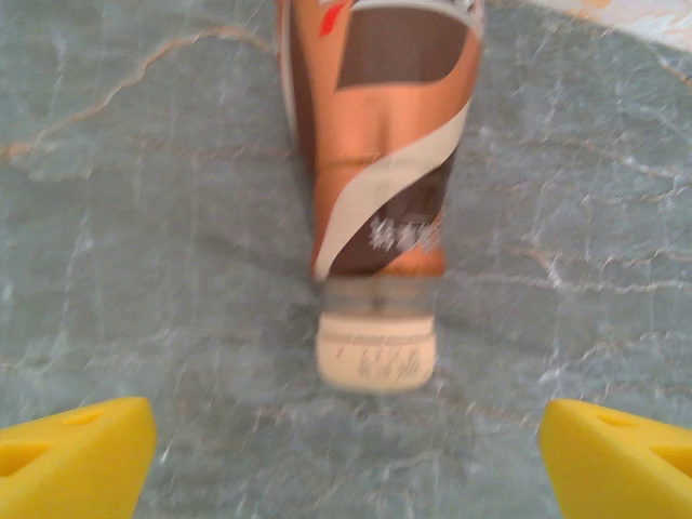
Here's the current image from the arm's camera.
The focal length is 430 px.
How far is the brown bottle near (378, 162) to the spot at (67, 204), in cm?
About 10.3 cm.

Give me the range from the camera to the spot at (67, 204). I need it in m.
About 0.136 m.

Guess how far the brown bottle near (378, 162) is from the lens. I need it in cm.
Looks like 10.1 cm.

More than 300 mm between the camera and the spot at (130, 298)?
No

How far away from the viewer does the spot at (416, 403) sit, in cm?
I'd say 13.3 cm.

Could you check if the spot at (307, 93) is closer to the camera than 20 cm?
Yes

